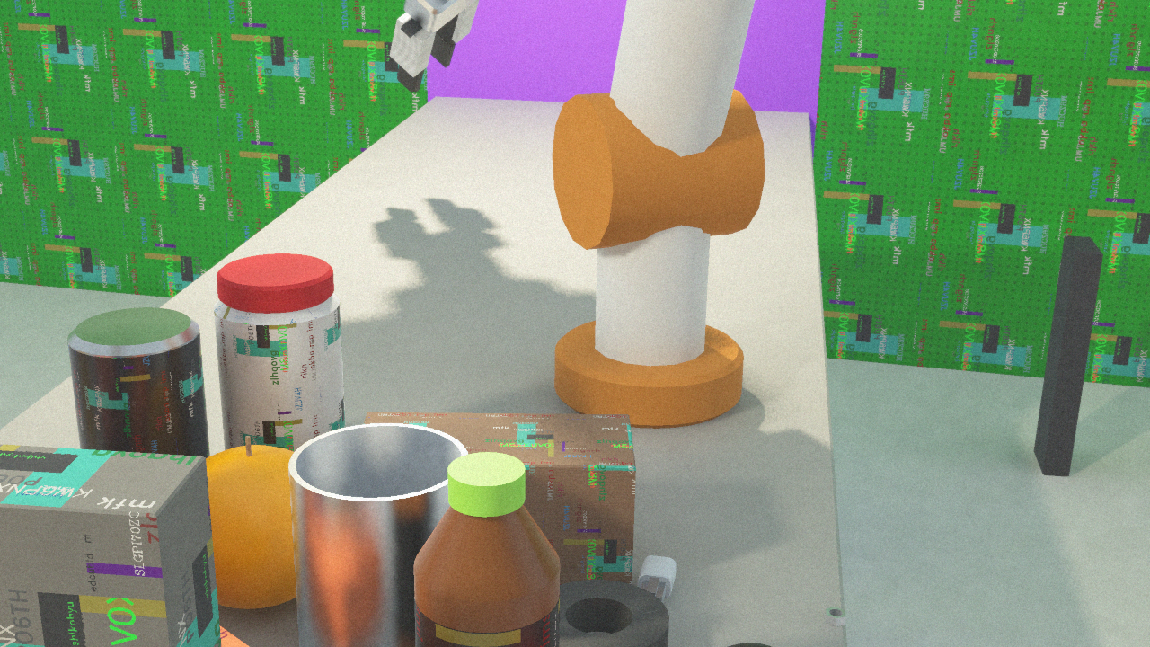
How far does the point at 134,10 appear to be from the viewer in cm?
325.2

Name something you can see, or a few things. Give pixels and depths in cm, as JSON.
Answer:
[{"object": "bottle", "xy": [487, 564], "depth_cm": 52.3}, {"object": "mug", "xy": [365, 535], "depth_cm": 58.3}]

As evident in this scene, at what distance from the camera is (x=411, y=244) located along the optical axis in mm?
1282

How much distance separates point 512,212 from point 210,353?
17.81 inches

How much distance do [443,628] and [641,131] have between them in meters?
0.409

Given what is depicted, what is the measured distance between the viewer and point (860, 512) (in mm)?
2457

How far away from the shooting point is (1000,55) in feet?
9.405

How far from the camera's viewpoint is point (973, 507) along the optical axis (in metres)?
2.483

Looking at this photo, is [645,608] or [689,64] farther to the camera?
[689,64]

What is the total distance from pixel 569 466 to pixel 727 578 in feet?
0.364

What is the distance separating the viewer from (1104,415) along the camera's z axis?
2882 mm

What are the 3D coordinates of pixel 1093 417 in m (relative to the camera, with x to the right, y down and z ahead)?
(1.085, 0.196, 2.873)

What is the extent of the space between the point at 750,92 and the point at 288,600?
1362mm

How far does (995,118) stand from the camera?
2.911m

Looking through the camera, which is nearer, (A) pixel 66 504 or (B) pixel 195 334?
(A) pixel 66 504

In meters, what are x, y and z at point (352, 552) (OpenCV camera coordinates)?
(-0.095, 0.098, 0.587)

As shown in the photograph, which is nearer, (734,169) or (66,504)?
(66,504)

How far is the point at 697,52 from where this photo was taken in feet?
2.665
